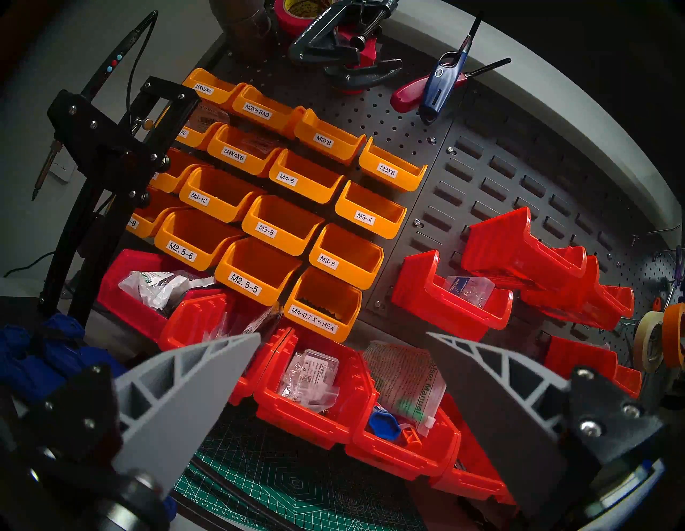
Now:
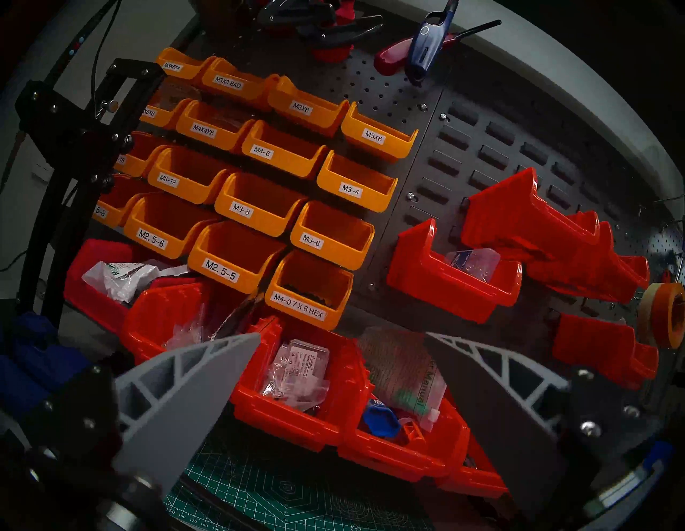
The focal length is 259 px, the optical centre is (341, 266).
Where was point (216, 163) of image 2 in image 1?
[244, 185]
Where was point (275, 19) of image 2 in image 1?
[304, 56]
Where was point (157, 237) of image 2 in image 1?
[186, 249]
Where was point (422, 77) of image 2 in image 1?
[433, 118]
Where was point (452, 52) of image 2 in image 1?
[463, 89]
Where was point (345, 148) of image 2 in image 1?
[359, 175]
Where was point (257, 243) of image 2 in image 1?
[278, 261]
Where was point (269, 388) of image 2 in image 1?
[286, 391]
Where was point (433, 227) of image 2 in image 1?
[436, 257]
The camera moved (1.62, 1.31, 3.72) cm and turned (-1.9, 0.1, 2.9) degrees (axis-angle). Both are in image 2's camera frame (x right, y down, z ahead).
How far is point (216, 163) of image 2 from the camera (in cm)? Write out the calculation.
Match in image 1: (244, 185)
Lens distortion: small
Without the rotation = (244, 185) rotated by (1.9, -0.1, -2.9) degrees = (238, 181)
Shift in x = 238 - 216 = 22 px
Pixels from centre = 238 - 341 = -103 px
Depth = (focal length × move right - pixels from centre × move ahead) / shift = (259 × 1.62 - (-103) × 3.72) / 22 = (419.58 - (-383.16)) / 22 = 802.74 / 22 = 36.5 cm
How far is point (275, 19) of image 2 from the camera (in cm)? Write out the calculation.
Match in image 1: (304, 56)
Lens distortion: too large to triangulate
Estimated depth ≈ 24.7 cm
